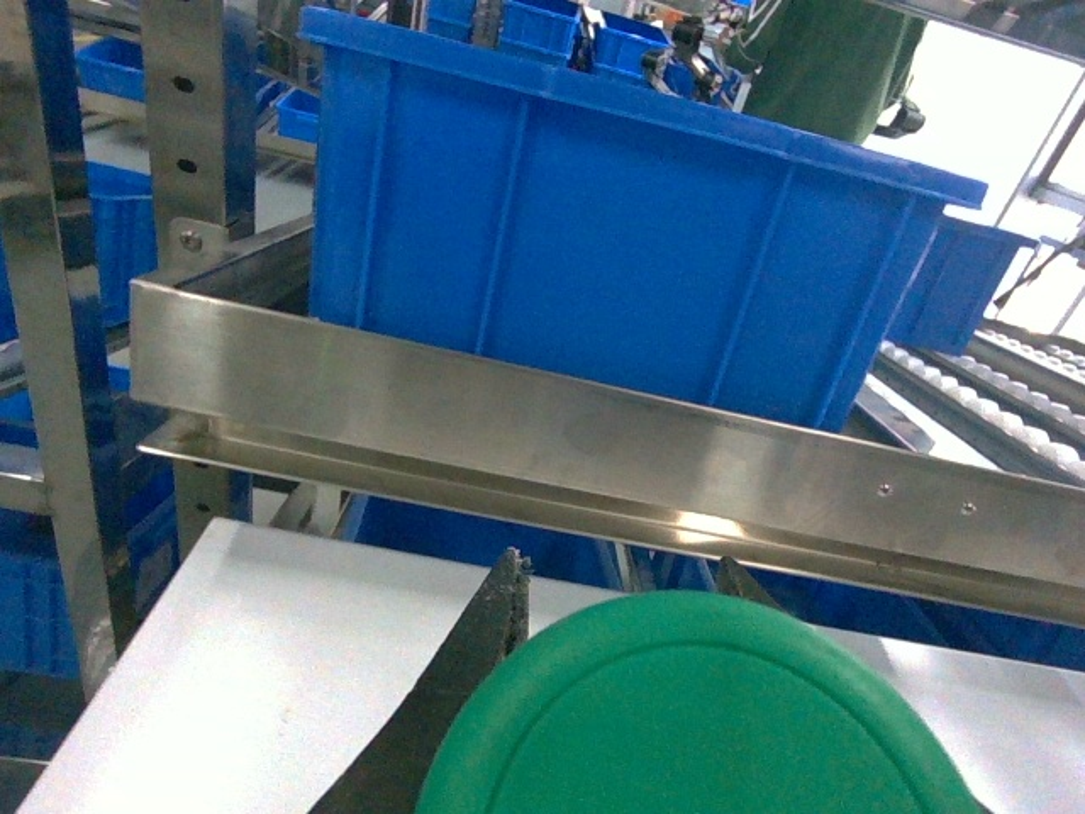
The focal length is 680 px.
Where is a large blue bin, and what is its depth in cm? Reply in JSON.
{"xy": [533, 221], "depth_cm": 35.1}
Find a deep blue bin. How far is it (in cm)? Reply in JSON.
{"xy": [970, 255], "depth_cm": 88.4}
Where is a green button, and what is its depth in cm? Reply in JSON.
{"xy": [672, 702], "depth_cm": 7.0}
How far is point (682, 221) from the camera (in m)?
0.35
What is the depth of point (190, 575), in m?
0.42
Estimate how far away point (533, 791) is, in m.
0.06
